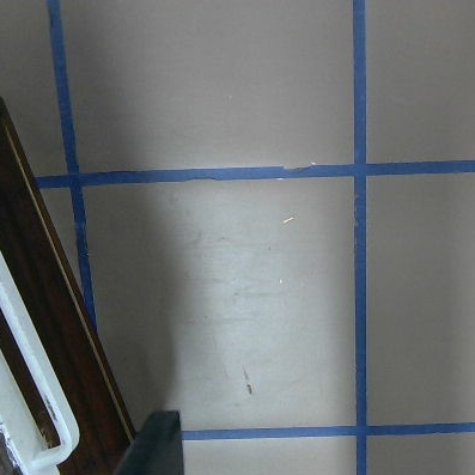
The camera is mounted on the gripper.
(1) Where does the white handle seen at column 37, row 461 sit relative to the end effector, in its frame, along all three axes?
Solution: 0.179 m to the left, 0.103 m down, 0.158 m forward.
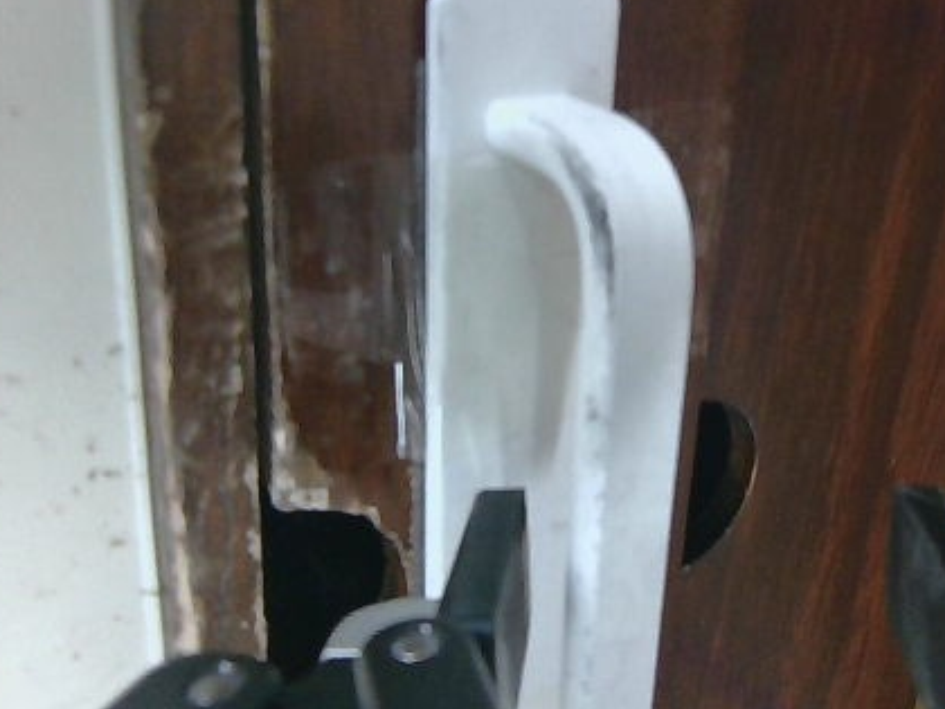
(2) Where does the white handle seen at column 527, row 345 sit relative to the end effector, in its frame, along all three axes?
Solution: 0.027 m to the left, 0.028 m up, 0.002 m forward.
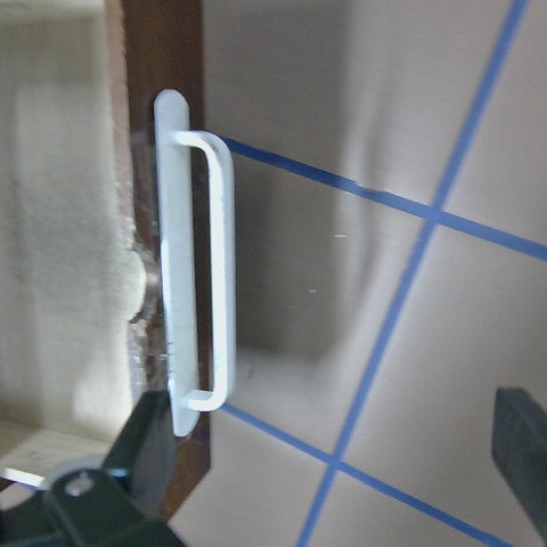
(3) Where does the long white bar handle seen at column 176, row 139 sit relative to the end effector, in its frame, along all three axes?
Solution: 0.076 m to the left, 0.081 m up, 0.138 m forward.
